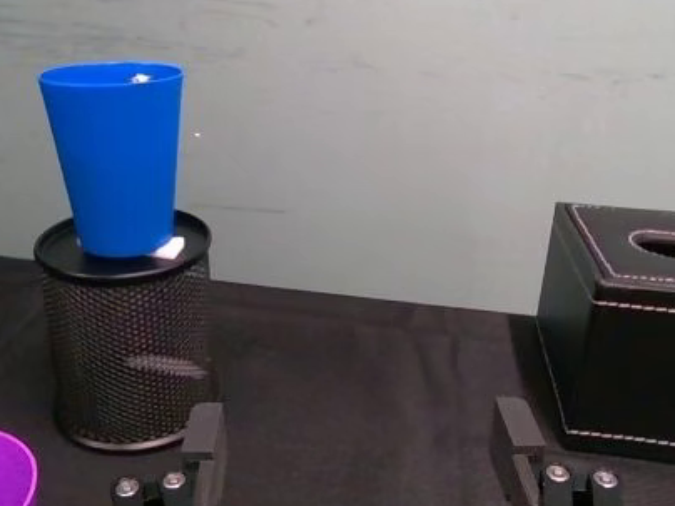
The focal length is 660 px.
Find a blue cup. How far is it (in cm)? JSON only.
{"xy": [112, 111], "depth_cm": 26.7}
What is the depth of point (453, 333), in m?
0.449
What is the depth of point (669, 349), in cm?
30.9
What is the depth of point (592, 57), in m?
0.701
